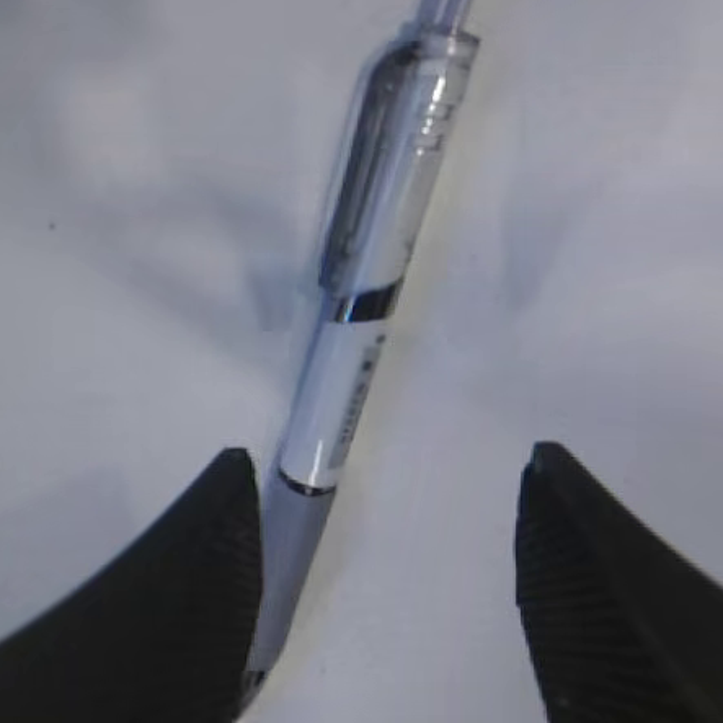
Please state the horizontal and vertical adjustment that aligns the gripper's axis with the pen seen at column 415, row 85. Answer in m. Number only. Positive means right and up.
[0.006, 0.051]
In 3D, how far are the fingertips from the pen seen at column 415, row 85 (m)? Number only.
0.062
